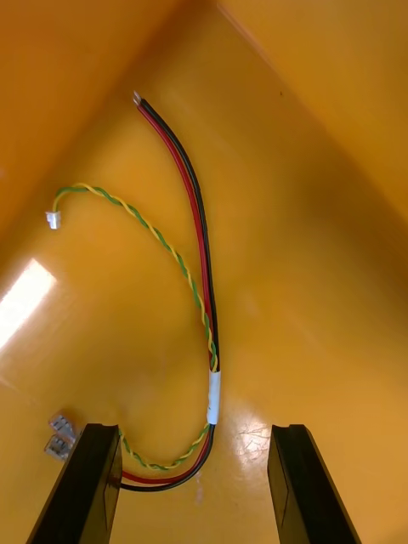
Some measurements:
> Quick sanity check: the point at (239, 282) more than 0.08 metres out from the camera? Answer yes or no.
yes
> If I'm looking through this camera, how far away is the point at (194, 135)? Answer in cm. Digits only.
10.9
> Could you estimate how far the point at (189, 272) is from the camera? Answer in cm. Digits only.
12.3
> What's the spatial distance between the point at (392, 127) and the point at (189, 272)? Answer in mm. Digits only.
80
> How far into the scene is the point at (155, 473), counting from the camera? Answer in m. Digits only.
0.150
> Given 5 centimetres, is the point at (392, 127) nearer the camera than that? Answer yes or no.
no
